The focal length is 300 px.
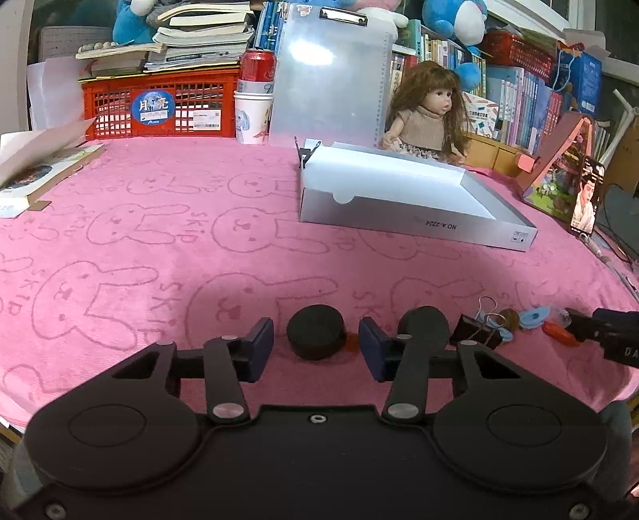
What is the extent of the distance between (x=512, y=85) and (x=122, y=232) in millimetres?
851

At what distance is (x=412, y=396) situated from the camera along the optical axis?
0.211 ft

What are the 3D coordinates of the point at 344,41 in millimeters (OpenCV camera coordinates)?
(54, -418, 483)

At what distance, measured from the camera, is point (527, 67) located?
21.29 inches

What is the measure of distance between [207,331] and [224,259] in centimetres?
7.2

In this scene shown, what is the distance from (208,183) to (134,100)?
37.8 cm

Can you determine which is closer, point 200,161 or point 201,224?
point 201,224

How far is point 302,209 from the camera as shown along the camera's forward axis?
281 mm

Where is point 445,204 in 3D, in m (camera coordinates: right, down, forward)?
(0.184, -0.068, 0.398)

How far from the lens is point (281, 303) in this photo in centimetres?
19.6

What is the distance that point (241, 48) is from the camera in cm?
45.5

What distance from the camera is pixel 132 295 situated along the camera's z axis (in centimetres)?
17.5

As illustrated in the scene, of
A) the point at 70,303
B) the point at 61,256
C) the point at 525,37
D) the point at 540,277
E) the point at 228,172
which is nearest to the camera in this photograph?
the point at 70,303

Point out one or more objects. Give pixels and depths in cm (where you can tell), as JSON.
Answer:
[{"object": "black puck", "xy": [316, 336], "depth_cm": 16.1}, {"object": "black binder clip", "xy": [475, 335]}, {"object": "cup", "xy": [256, 100], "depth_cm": 47.3}, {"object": "red crate", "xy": [160, 106], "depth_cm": 50.6}]

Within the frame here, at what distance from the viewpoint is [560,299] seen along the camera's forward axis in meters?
0.247

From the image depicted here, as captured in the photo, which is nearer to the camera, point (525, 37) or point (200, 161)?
point (200, 161)

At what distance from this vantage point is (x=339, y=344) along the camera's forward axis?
16.0cm

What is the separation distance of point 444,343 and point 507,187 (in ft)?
2.000
